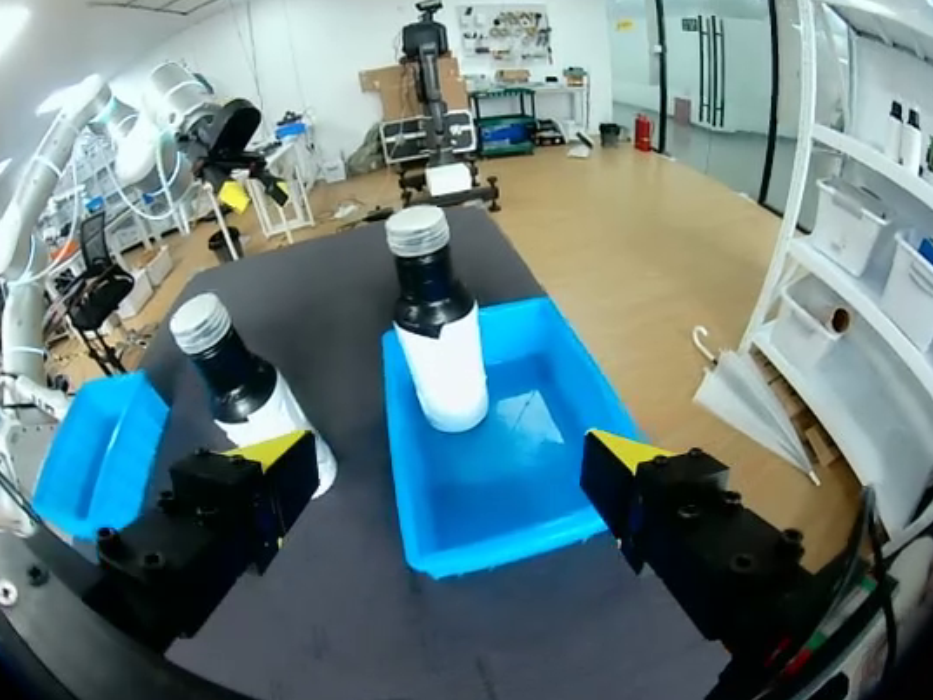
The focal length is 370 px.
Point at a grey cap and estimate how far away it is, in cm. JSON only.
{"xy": [418, 230], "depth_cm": 22.5}
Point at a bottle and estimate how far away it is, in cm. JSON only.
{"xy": [255, 406], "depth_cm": 21.4}
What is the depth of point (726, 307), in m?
1.486
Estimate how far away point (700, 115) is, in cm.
275.5
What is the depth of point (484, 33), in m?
3.364
